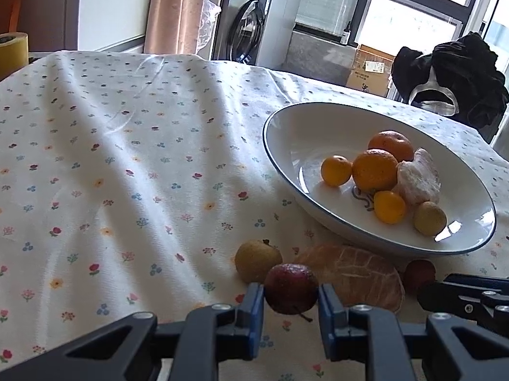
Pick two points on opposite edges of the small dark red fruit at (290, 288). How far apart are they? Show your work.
Actual size ≈ 2.1 cm
Edges: (288, 315), (292, 263)
Size in pixels = √((292 − 288)² + (315 − 263)²) = 52 px
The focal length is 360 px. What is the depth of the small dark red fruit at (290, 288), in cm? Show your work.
Distance from the camera = focal length × actual size / size in pixels = 360 × 2.1 / 52 = 14.5 cm
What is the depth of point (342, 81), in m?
2.781
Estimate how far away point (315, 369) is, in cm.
17.3
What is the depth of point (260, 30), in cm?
196.5
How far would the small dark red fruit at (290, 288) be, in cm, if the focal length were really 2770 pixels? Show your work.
Distance from the camera = focal length × actual size / size in pixels = 2770 × 2.1 / 52 = 111.9 cm
